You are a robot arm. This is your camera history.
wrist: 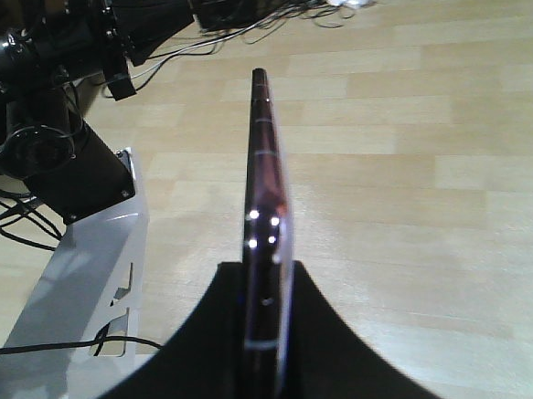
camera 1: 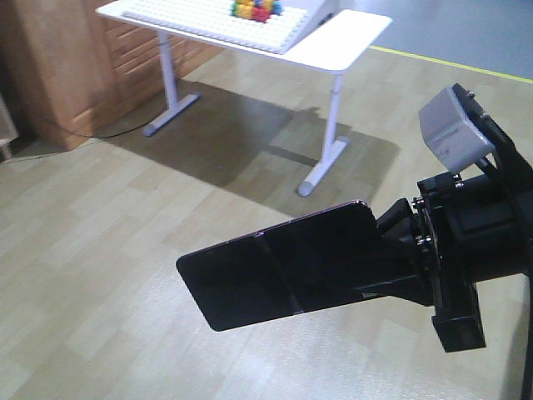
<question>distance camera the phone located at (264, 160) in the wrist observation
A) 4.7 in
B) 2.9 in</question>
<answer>A</answer>
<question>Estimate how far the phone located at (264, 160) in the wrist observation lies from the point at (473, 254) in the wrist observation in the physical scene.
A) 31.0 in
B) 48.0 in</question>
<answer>B</answer>
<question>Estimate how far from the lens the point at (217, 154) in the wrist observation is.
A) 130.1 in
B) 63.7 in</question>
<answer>B</answer>
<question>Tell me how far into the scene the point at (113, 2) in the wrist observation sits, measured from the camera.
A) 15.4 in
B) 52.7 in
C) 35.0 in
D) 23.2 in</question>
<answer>A</answer>
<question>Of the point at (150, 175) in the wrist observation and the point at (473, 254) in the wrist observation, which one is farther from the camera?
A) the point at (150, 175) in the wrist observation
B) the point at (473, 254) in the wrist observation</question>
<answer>A</answer>
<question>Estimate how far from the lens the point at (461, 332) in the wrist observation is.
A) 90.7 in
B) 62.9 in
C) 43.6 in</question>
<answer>C</answer>
